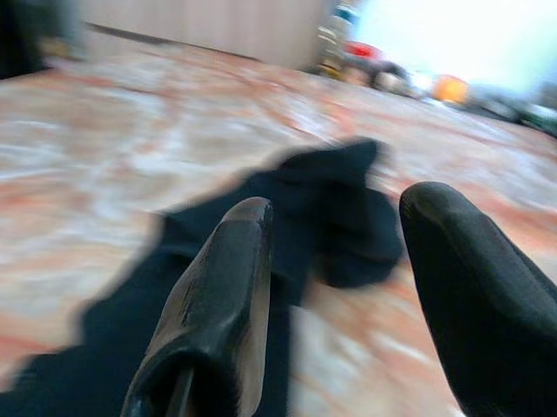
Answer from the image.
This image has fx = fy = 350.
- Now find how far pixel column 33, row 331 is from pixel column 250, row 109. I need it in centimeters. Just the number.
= 44.7
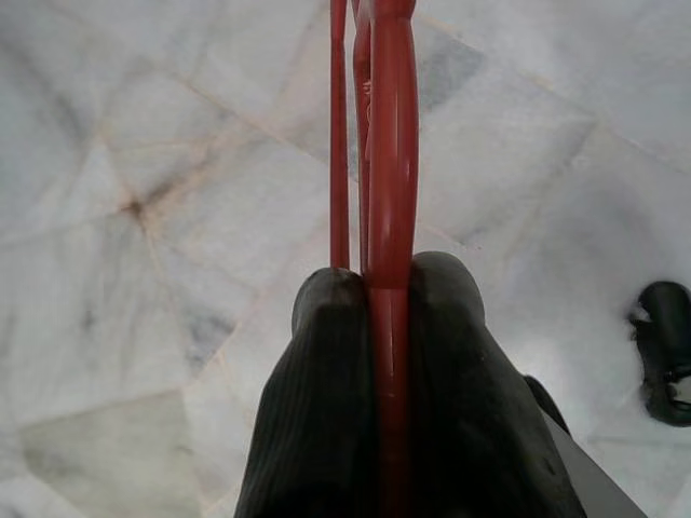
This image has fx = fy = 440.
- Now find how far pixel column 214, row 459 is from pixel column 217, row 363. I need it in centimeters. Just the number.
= 16.1
